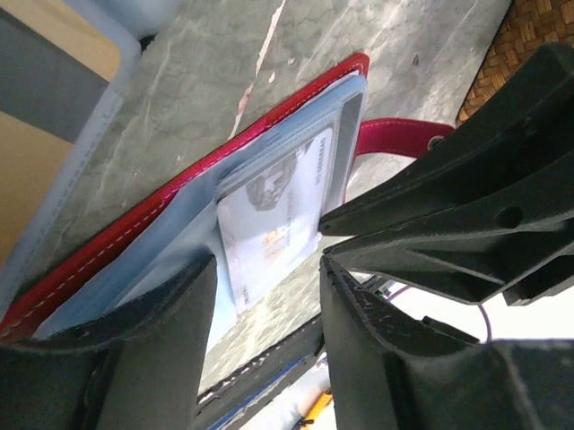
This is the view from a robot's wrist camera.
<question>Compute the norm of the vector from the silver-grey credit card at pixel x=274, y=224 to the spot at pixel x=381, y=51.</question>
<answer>Approx. 8.9 centimeters.</answer>
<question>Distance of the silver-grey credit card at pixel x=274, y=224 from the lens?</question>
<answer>Approx. 15.8 centimeters.</answer>
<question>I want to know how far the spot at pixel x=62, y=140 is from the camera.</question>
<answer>Approx. 6.6 centimeters.</answer>
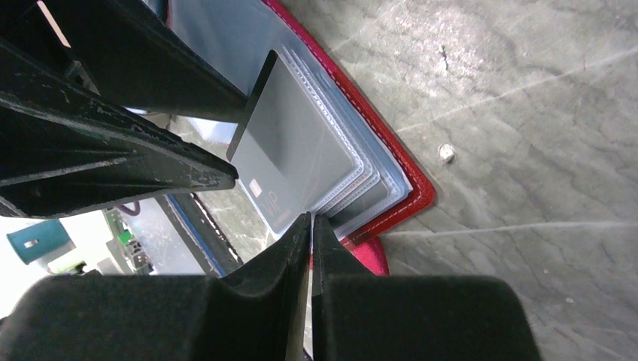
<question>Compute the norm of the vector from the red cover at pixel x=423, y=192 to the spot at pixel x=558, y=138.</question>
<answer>Approx. 4.3 centimeters.</answer>
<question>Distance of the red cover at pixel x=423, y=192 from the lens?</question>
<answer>Approx. 11.3 centimeters.</answer>
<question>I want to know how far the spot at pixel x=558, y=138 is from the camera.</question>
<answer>Approx. 8.0 centimeters.</answer>
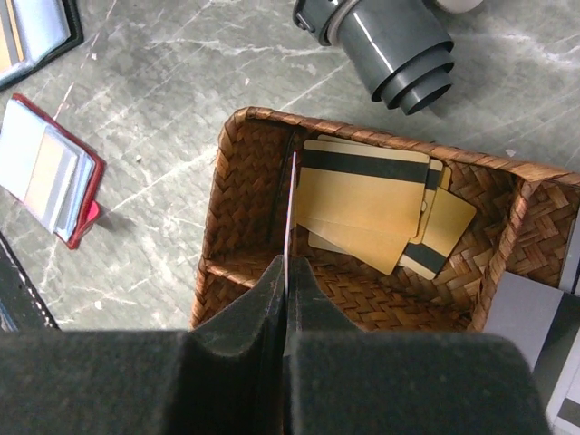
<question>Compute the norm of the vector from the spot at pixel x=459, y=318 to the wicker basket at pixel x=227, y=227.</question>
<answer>Approx. 15.2 centimeters.</answer>
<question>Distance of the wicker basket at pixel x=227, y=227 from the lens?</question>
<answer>Approx. 24.6 centimeters.</answer>
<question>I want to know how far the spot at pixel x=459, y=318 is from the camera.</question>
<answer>Approx. 23.2 centimeters.</answer>
